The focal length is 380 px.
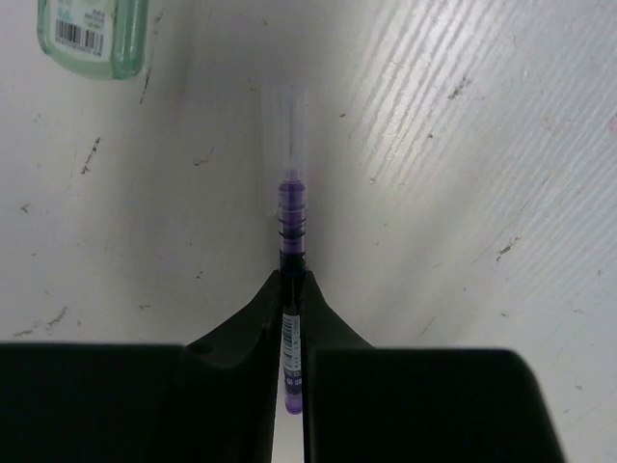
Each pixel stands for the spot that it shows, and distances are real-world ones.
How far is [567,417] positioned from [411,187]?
0.142m

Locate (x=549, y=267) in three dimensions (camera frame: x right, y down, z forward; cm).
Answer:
(9.1, 1.1, 14.2)

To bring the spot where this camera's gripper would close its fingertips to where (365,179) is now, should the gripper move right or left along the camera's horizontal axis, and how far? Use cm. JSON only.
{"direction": "right", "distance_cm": 2.6}

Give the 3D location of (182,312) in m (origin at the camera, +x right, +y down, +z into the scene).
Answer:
(-0.054, 0.032, 0.161)

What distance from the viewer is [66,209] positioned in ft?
0.467

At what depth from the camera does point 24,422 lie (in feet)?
0.097

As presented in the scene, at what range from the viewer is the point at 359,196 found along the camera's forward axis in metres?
0.133

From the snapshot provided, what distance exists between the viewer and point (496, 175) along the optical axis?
0.417 feet

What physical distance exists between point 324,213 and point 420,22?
0.066m

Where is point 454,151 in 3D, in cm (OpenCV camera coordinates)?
(4.8, -2.8, 12.5)

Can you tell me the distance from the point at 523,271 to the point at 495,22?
0.087 metres

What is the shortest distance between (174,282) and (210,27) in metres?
0.095

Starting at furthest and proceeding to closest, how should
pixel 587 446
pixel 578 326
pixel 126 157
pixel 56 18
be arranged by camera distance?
pixel 587 446, pixel 578 326, pixel 126 157, pixel 56 18

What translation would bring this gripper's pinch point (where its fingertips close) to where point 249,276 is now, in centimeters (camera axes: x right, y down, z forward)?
(-1.7, -0.1, 0.1)

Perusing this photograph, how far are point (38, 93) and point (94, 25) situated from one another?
0.039 m

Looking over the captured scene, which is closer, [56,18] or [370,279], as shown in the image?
[56,18]

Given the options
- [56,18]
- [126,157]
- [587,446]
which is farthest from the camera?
[587,446]

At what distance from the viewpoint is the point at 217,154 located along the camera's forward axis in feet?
0.424

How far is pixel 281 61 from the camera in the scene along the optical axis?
0.115 m

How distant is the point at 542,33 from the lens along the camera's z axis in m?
0.108

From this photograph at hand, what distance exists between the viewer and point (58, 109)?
0.412ft

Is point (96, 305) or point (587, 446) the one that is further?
point (587, 446)

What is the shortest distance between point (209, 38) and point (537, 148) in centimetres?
11.0

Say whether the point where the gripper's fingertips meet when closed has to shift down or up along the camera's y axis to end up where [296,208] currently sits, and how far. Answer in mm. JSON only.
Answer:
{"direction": "up", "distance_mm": 27}

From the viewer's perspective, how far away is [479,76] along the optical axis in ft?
0.374

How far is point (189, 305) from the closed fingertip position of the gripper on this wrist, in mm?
47

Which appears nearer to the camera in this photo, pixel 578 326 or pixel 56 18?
pixel 56 18
